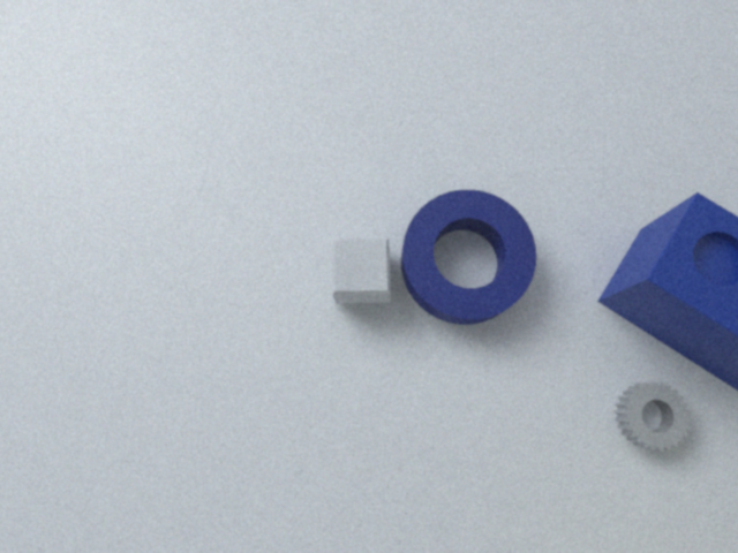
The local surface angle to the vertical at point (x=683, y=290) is 90°.
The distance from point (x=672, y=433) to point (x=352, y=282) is 15.1 centimetres.
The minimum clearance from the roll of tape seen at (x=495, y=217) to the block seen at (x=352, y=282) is 0.6 centimetres.
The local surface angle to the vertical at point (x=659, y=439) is 89°.
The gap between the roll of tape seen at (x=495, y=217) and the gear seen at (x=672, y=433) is 6.2 centimetres.
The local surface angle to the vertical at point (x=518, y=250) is 90°.
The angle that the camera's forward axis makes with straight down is 12°.
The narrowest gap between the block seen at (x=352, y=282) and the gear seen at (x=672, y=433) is 11.1 centimetres.
